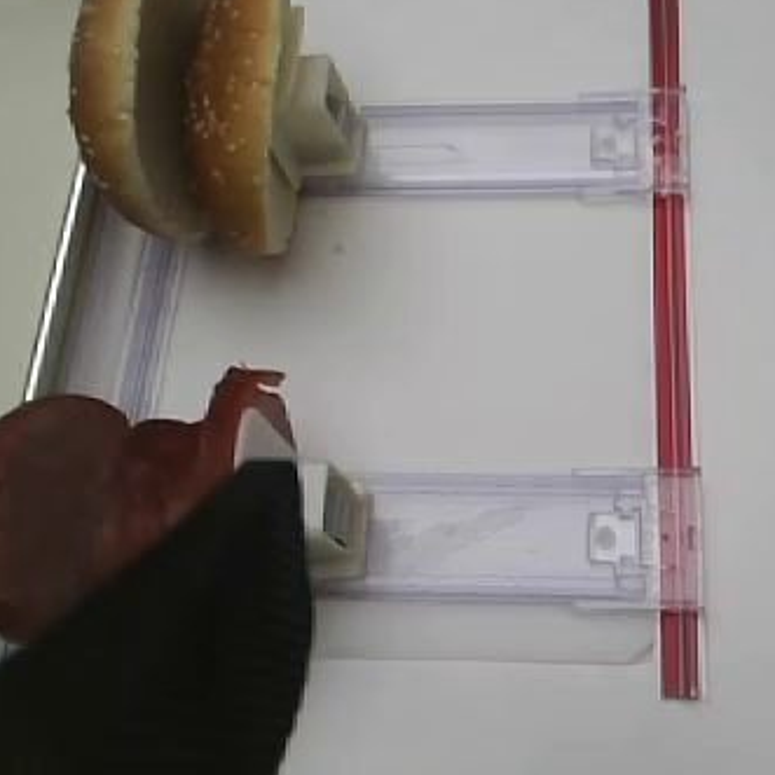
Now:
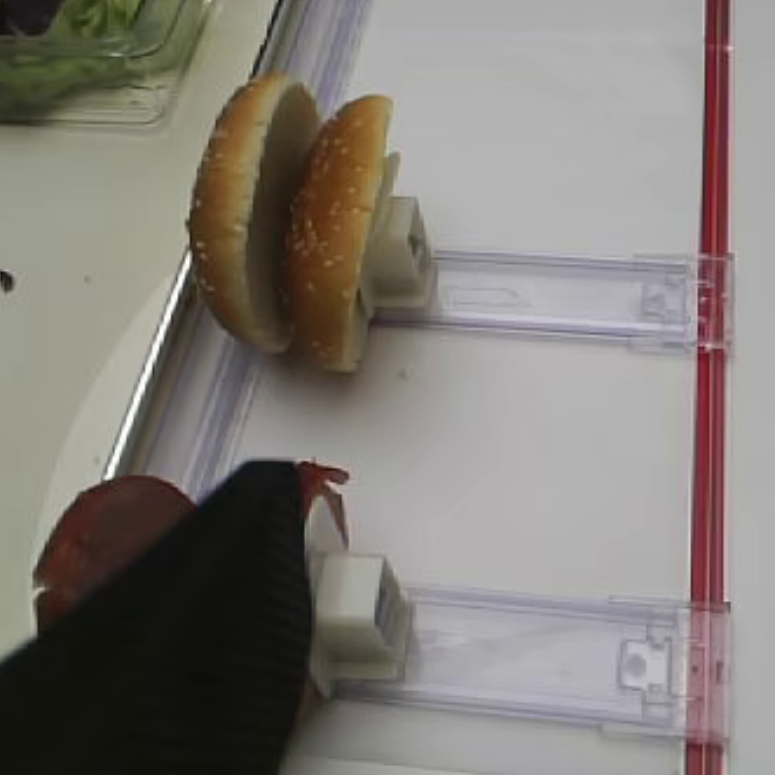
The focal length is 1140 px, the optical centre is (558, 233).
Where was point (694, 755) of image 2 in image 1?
[669, 623]
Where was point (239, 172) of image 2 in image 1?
[116, 52]
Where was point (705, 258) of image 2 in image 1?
[657, 92]
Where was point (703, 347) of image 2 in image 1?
[659, 193]
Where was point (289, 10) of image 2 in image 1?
out of view
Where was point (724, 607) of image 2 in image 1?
[693, 472]
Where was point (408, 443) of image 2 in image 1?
[351, 323]
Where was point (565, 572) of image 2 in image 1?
[526, 447]
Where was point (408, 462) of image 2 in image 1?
[353, 343]
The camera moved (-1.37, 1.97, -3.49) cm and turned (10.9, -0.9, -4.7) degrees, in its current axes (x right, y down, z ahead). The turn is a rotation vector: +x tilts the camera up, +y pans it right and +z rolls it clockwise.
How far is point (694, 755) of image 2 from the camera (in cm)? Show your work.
In image 1: (669, 623)
Lens distortion: small
Without the rotation = (669, 623) rotated by (-10.9, 0.9, 4.7) degrees = (653, 896)
Shift in y = 896 - 755 = 141 px
Pixels from centre = 896 - 233 = 663 px
Depth = (focal length * move down - pixels from centre * move ahead) / shift = (1140 * 1.97 - 663 * (-3.49)) / 141 = (2245.8 - (-2313.87)) / 141 = 4559.67 / 141 = 32.3 cm
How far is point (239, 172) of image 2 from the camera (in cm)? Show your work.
In image 1: (116, 52)
Lens distortion: small
Without the rotation = (116, 52) rotated by (-10.9, 0.9, 4.7) degrees = (150, 237)
Shift in x = 150 - 239 = -89 px
Pixels from centre = 150 - 558 = -408 px
Depth = (focal length * move right - pixels from centre * move ahead) / shift = (1140 * (-1.37) - (-408) * (-3.49)) / (-89) = (-1561.8 - 1423.92) / (-89) = -2985.72 / (-89) = 33.5 cm
